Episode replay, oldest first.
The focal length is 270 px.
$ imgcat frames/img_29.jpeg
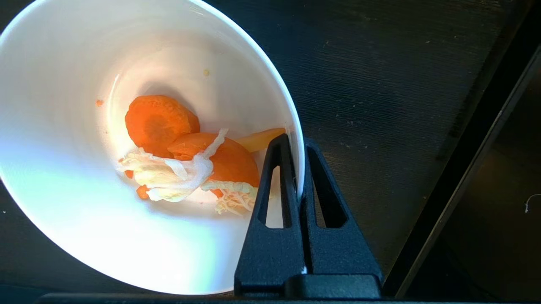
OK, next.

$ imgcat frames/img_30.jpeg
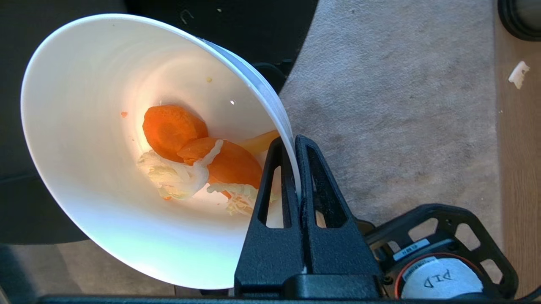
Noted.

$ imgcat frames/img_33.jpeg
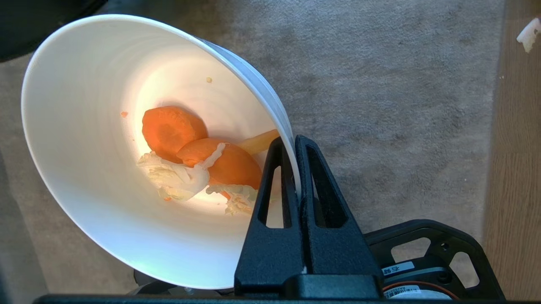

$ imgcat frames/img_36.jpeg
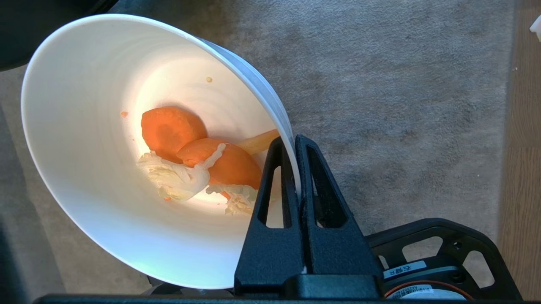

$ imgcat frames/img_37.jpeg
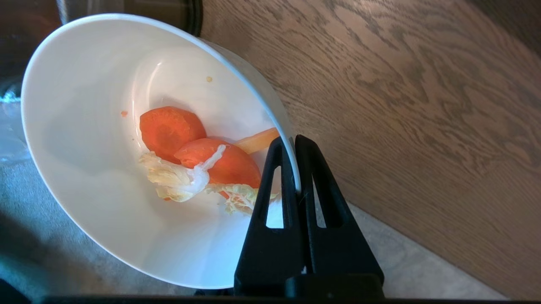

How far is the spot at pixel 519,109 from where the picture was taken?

50 cm.

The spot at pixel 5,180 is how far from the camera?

That's 72 cm.

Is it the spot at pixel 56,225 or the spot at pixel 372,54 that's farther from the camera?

That would be the spot at pixel 56,225.

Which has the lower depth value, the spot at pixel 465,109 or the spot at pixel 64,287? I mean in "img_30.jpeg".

That would be the spot at pixel 465,109.

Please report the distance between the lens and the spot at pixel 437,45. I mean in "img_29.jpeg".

Somewhere near 14 cm.

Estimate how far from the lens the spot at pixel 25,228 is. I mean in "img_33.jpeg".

Roughly 96 cm from the viewpoint.

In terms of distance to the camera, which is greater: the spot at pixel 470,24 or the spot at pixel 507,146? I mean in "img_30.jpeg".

That's the spot at pixel 507,146.

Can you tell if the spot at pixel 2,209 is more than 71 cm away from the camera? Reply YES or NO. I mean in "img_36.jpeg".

YES

